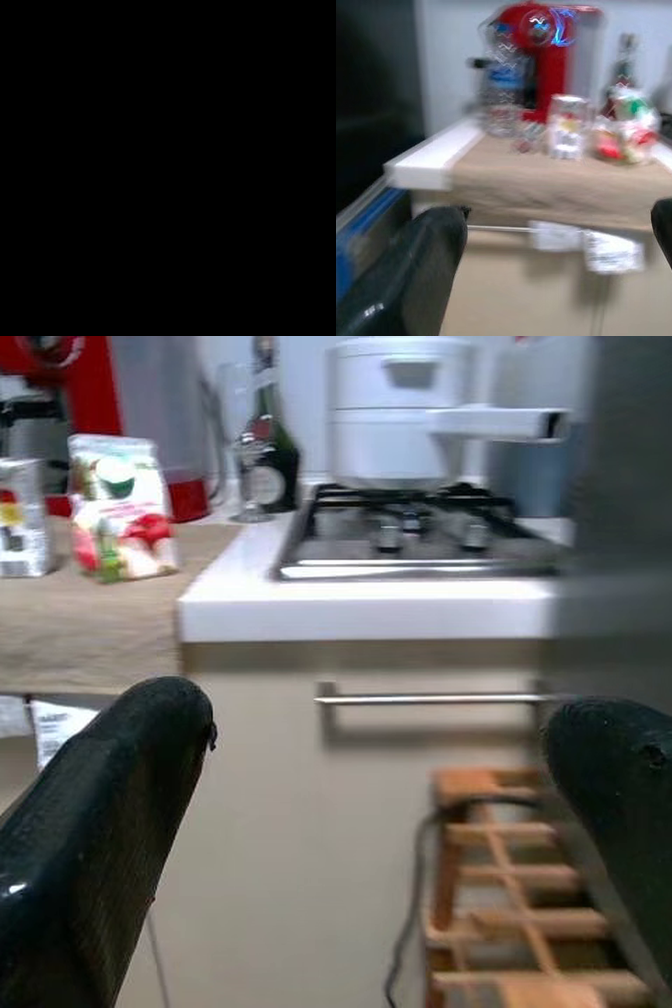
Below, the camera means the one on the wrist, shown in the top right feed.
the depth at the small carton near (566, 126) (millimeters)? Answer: 485 millimeters, roughly.
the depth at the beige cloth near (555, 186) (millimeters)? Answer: 437 millimeters, roughly.
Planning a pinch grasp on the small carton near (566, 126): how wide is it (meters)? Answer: Looks like 0.065 meters.
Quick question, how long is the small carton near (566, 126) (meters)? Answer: About 0.104 meters.
